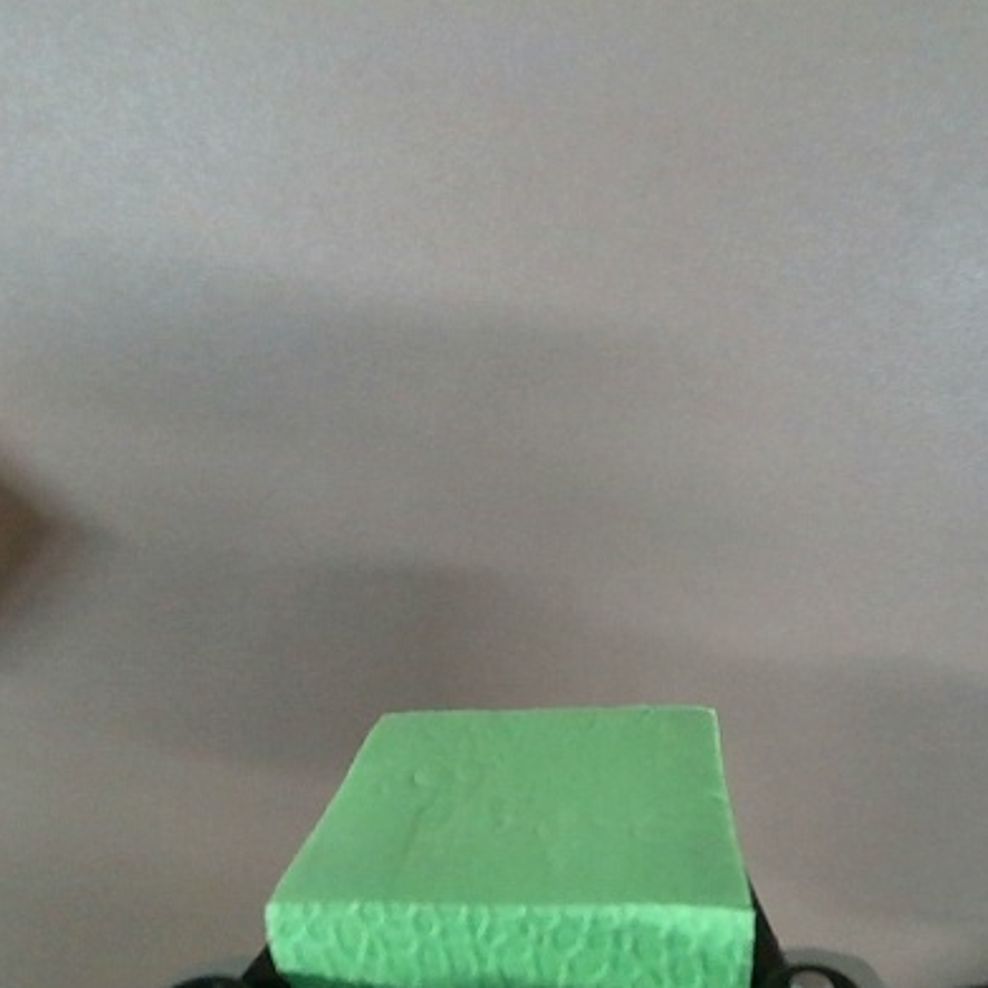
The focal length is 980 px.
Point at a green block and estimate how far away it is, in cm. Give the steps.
Location: (509, 923)
Edge pixels: (269, 921), (751, 921)
Size in the image = 751 - 269 = 482 px
Actual size ≈ 5.9 cm
Distance = focal length · actual size / size in the image = 980 · 5.9 / 482 = 12.0 cm
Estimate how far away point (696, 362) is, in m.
0.266
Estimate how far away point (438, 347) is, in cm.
27.4
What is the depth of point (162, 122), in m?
0.273
